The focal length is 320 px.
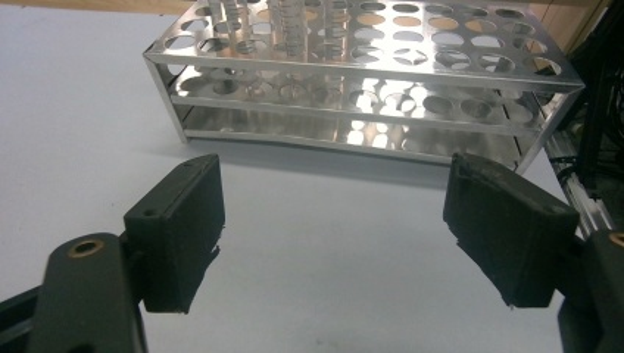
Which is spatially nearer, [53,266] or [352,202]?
[53,266]

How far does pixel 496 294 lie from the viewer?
0.540 ft

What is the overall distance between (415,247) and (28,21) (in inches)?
20.36

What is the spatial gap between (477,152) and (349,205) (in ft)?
0.29

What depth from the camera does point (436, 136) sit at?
20.7 cm

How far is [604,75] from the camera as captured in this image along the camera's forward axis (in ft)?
3.33

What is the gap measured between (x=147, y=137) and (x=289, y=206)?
0.13 meters

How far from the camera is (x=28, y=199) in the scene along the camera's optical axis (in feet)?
0.69

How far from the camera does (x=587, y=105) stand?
3.532 feet

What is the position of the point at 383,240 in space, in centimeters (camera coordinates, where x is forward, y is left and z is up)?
(18.5, -4.1, -3.7)

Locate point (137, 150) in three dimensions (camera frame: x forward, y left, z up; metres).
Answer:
(0.239, 0.131, 0.019)

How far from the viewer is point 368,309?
16.0 centimetres

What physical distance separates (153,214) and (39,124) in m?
0.28

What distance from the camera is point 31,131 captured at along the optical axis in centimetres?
25.6

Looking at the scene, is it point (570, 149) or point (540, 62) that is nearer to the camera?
point (540, 62)

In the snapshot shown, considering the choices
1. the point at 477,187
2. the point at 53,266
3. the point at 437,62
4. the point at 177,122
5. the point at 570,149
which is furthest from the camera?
the point at 570,149

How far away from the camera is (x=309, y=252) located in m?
0.18
